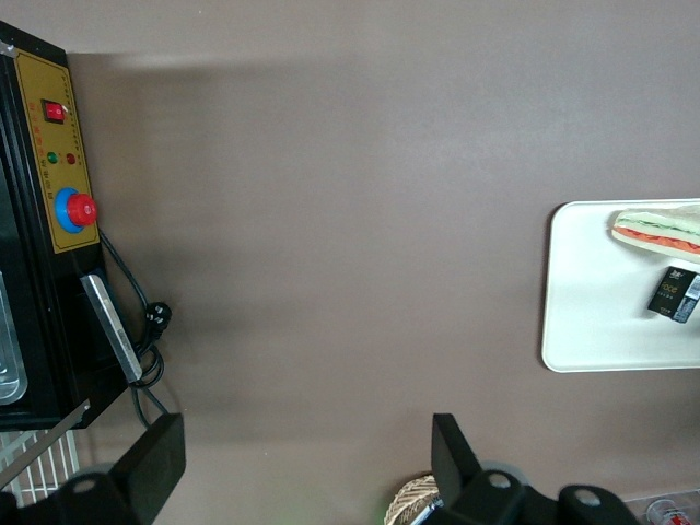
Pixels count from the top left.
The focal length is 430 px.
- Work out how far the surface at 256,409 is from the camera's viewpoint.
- 64.9 centimeters
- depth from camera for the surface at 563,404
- 65.6 centimeters
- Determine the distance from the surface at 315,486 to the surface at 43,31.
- 74.5 centimeters
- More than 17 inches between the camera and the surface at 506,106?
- yes
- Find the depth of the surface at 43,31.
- 53.7 centimeters
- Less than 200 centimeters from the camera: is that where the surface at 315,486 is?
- yes
